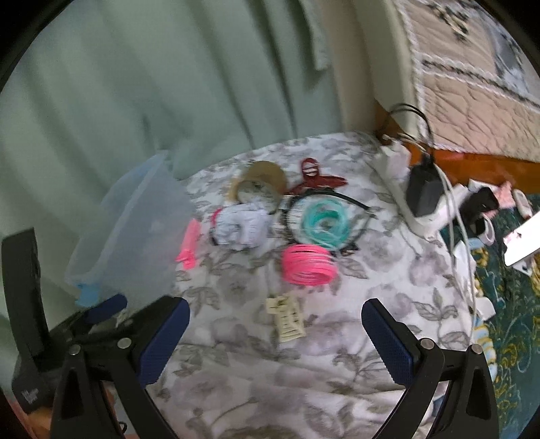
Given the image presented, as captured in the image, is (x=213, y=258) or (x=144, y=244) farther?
(x=213, y=258)

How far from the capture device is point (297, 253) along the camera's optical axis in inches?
9.54

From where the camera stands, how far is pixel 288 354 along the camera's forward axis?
8.56 inches

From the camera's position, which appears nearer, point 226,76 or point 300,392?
point 300,392

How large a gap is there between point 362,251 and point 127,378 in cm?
28.7

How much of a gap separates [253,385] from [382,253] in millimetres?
231

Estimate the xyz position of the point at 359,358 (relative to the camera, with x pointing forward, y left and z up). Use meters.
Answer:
(0.191, -0.097, -0.137)

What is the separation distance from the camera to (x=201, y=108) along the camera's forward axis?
0.414m

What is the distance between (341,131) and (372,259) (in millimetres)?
382

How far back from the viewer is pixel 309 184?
0.358m

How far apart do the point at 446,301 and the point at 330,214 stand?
0.220 m

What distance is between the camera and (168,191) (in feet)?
1.225

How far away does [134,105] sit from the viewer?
386 mm

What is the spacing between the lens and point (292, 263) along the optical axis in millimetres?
245

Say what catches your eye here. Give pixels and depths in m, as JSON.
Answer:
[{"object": "pink coil", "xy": [308, 264], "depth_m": 0.233}, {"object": "cream clip", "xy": [286, 319], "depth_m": 0.235}]

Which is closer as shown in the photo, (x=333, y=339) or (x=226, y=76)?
(x=333, y=339)

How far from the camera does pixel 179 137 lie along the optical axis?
0.487 meters

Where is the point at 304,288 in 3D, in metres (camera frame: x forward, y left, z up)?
(0.269, -0.042, -0.069)
